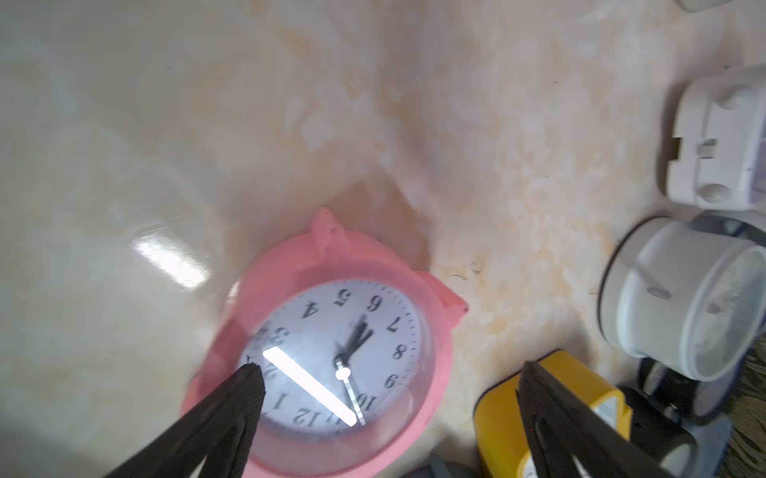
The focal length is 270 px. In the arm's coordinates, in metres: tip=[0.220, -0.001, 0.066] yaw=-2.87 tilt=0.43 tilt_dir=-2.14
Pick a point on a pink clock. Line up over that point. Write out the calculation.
Pink clock: pixel (344, 356)
Going straight down, the gripper lands at: (367, 338)
Error right in the picture: about -0.010 m
Error up in the picture: about -0.007 m
Picture right, in the arm's axes = (cos(yaw), sin(yaw)) = (cos(-2.87), sin(-2.87)) = (-0.963, -0.268)
Picture up, in the arm's axes = (-sin(yaw), cos(yaw)) = (0.268, -0.963)
Move = error right * picture right + error up * picture up = -0.010 * (-0.963, -0.268) + (-0.007) * (0.268, -0.963) = (0.008, 0.009) m
Target = tip + move = (0.220, -0.001) + (0.008, 0.009) = (0.228, 0.008) m
Length of the move = sqrt(0.008^2 + 0.009^2) = 0.012 m
Already lined up (within 0.02 m)? 0.012 < 0.02, so yes
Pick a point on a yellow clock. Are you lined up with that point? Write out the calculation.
Yellow clock: pixel (497, 422)
Going straight down, the gripper lands at: (367, 338)
Error right in the picture: about 0.092 m
Error up in the picture: about -0.086 m
Picture right, in the arm's axes = (cos(yaw), sin(yaw)) = (cos(-2.87), sin(-2.87)) = (-0.963, -0.268)
Picture up, in the arm's axes = (-sin(yaw), cos(yaw)) = (0.268, -0.963)
Move = error right * picture right + error up * picture up = 0.092 * (-0.963, -0.268) + (-0.086) * (0.268, -0.963) = (-0.112, 0.058) m
Target = tip + move = (0.220, -0.001) + (-0.112, 0.058) = (0.108, 0.057) m
Length of the move = sqrt((-0.112)^2 + 0.058^2) = 0.126 m
Lined up (within 0.02 m)? 0.126 >= 0.02, so no
